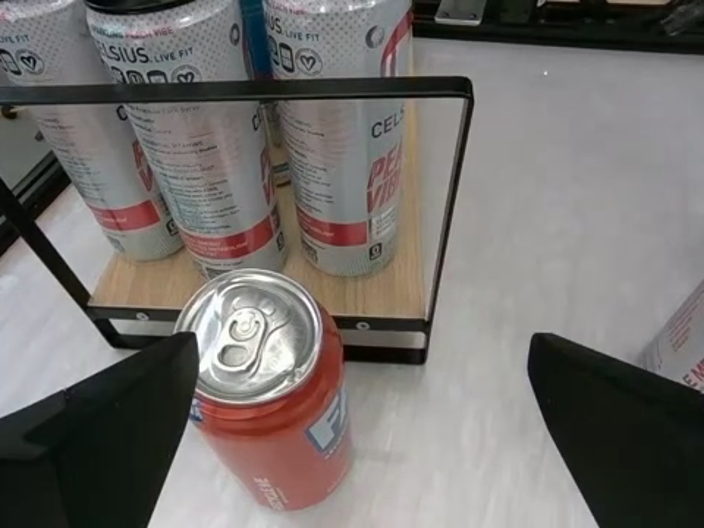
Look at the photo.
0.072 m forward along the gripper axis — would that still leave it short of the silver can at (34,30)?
Yep
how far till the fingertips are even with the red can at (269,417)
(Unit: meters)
About 0.031 m
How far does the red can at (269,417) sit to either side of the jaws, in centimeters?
2.6 cm left
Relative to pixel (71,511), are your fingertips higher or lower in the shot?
Higher
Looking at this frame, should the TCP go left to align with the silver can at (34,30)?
Yep
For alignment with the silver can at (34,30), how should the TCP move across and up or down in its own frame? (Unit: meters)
0.121 m left and 0.081 m up
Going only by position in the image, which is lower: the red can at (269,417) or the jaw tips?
The red can at (269,417)
